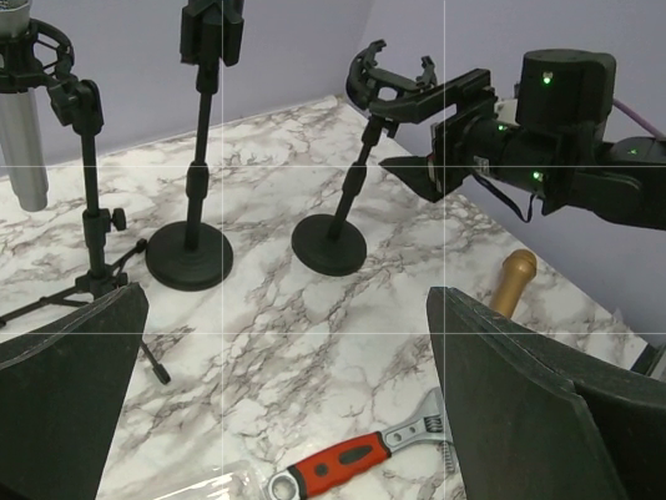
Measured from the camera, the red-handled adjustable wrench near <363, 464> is 0.492 m away.
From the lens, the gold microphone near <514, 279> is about 0.717 m away.
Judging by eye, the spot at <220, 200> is 0.712 m from the camera.
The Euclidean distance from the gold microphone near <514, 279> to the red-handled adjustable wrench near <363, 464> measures 0.366 m.
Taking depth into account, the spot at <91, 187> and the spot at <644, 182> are 0.447 m apart.
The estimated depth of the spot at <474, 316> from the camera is 0.117 m.
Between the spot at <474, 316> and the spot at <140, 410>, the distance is 0.449 m.
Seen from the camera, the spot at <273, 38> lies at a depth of 0.807 m.
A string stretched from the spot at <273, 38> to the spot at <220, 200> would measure 0.306 m.
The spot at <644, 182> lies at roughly 0.388 m from the camera.
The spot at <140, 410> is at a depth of 0.478 m.
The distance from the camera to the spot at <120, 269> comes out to 0.541 m.
